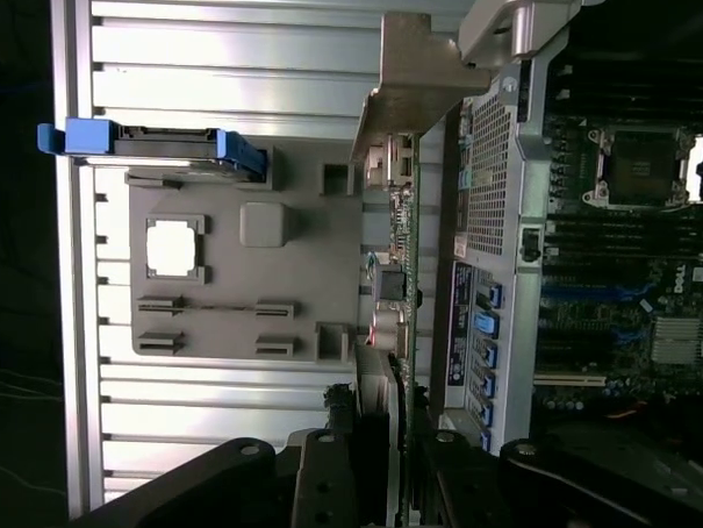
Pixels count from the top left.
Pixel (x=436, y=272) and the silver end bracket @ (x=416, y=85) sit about 35.5 centimeters from each other.
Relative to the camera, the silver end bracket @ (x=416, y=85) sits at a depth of 9.4 centimeters.
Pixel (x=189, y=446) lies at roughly 45.9 centimeters from the camera.
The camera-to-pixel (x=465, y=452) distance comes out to 10.5 centimeters.
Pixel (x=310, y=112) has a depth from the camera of 42.7 centimeters.
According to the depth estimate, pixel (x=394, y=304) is 14.8 centimeters from the camera.
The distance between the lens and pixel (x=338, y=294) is 44.0 centimeters.
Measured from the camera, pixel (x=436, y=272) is 44.0 centimeters away.
